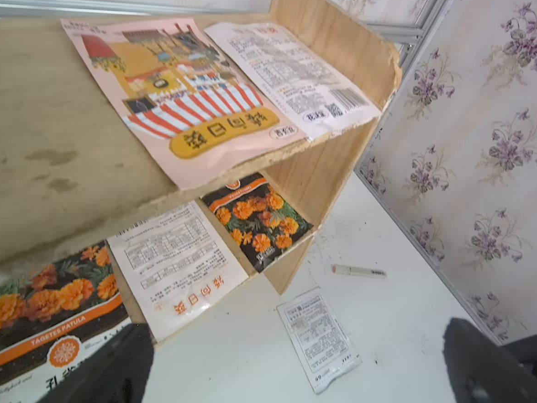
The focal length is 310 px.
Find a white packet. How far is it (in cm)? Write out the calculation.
Location: (324, 349)
Edges: (296, 351), (341, 328)
Apparent span = √((341 - 296)² + (351 - 328)²) = 51 px
True span ≈ 9.9 cm
Distance = focal length × true span / apparent span = 310 × 9.9 / 51 = 60.2 cm
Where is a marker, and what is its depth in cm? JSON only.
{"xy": [351, 271], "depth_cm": 69.1}
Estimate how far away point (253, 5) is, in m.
0.52
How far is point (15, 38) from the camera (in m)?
0.22
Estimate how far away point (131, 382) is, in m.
0.08
